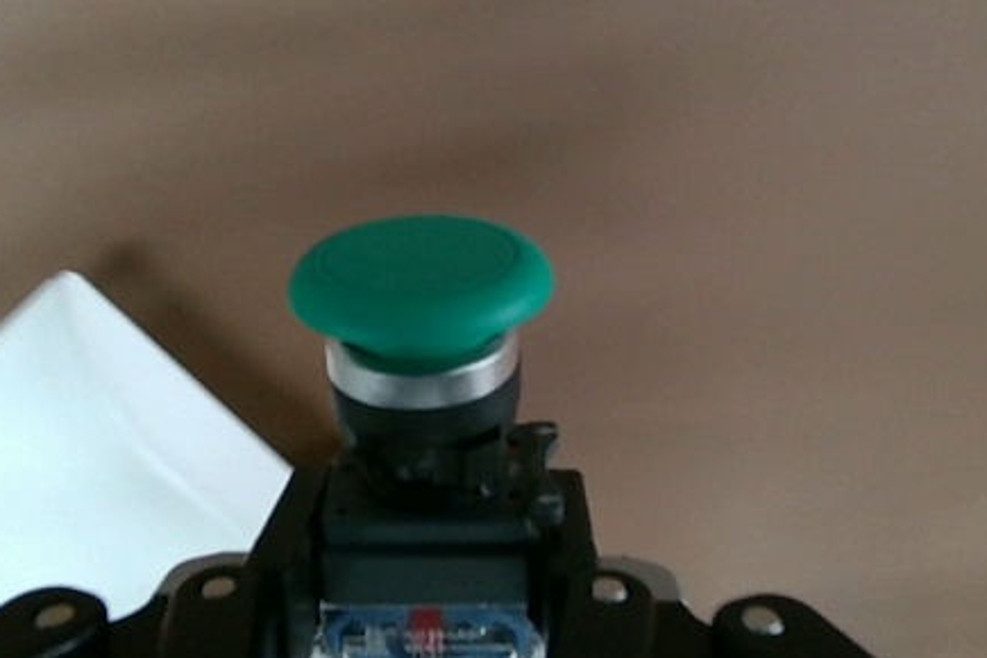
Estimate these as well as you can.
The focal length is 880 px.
Q: how far away is the green-capped button from the camera in this shot
Answer in a sentence.
A: As far as I can tell, the green-capped button is 5.0 in from the camera.
Q: will need to grip the green-capped button, how wide is it
Answer in a sentence.
A: The width of the green-capped button is 1.5 in.
